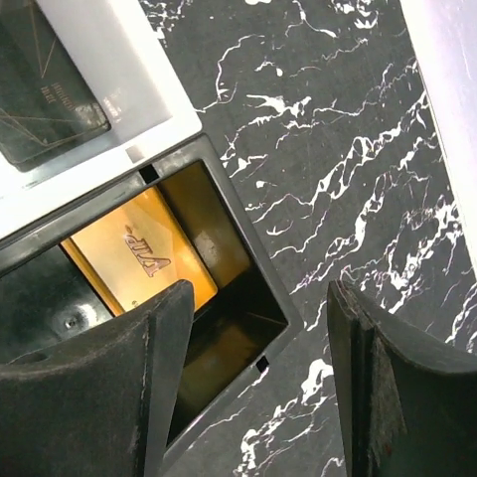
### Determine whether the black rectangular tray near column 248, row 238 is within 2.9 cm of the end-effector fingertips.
no

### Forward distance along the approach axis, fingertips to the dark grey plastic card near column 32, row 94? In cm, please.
I'd say 10.5 cm.

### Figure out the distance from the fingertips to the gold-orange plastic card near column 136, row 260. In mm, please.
About 102 mm from the gold-orange plastic card near column 136, row 260.

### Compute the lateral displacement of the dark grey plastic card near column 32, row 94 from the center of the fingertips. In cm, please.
My estimate is 11.8 cm to the left.

